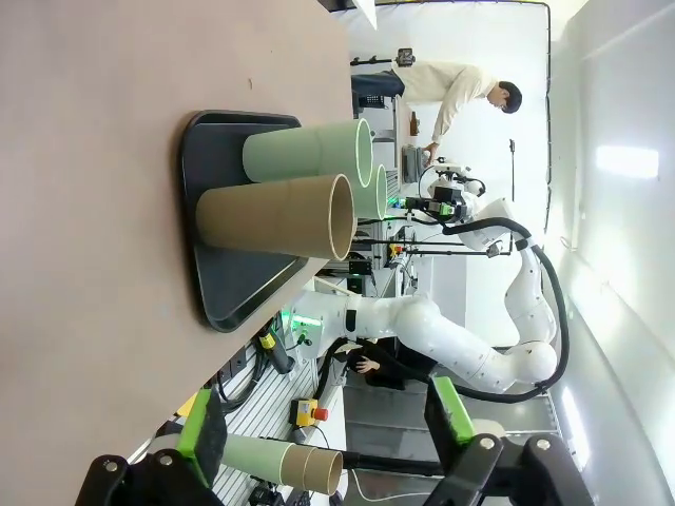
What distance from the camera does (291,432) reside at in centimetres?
104.8

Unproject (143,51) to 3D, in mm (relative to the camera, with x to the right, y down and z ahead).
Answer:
(-179, -199, 297)

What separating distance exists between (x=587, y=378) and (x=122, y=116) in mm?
3563

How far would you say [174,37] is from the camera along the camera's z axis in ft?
1.089

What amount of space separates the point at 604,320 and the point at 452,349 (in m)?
2.570

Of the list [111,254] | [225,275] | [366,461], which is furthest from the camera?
[366,461]

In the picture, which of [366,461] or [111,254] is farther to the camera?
[366,461]

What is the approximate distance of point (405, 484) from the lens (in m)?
2.698

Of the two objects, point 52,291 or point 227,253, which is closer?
point 52,291

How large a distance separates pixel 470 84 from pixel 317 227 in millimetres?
2304

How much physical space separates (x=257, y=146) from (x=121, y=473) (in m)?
0.446

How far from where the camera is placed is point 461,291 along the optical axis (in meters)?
2.434

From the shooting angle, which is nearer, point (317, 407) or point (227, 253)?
point (227, 253)

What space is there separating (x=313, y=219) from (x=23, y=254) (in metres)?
0.245

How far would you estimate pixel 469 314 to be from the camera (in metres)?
3.440

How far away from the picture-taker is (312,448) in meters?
0.628

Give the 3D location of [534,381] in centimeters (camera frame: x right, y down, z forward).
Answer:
(50.4, 30.1, 82.9)

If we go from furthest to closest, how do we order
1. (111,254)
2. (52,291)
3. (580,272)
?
(580,272) > (111,254) > (52,291)

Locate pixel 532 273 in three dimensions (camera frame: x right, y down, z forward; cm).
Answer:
(52.2, 3.5, 90.6)

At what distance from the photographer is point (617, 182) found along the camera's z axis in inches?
95.86

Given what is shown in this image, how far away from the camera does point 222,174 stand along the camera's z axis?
0.441 meters

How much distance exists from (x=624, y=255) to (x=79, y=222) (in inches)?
125.91

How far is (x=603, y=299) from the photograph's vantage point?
261.4cm
